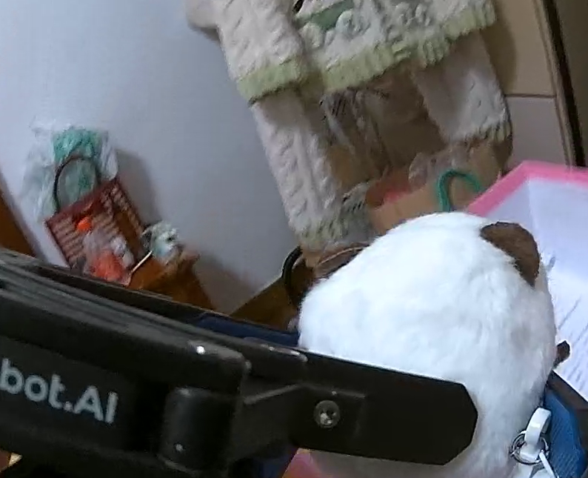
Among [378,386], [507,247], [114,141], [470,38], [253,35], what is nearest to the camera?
[378,386]

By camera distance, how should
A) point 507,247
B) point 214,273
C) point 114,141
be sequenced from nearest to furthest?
point 507,247 → point 114,141 → point 214,273

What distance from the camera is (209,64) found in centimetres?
154.3

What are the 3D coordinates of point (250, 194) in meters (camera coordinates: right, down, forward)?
(-0.135, -0.136, 1.700)

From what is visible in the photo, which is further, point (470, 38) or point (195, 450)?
point (470, 38)

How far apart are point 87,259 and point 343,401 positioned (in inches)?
46.90

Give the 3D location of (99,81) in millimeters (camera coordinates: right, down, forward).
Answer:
(-540, -417, 1388)

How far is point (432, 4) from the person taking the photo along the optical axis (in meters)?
1.065

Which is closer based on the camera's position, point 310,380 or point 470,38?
point 310,380

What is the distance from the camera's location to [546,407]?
111 millimetres

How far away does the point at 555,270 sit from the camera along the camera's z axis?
0.443 m

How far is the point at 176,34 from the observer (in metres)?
1.469

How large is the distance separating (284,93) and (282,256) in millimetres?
857

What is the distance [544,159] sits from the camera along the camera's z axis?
4.136ft

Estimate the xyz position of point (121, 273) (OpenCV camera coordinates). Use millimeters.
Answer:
(-397, 74, 1216)

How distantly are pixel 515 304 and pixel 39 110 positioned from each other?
146.2cm

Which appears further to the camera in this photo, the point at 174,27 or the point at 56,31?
the point at 174,27

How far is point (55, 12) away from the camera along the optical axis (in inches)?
50.34

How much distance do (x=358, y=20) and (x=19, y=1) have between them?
0.914 meters

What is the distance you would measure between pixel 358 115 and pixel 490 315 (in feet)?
5.122

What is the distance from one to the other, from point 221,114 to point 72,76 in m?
0.462

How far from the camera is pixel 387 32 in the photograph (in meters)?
1.003

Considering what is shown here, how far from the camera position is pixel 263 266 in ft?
5.826
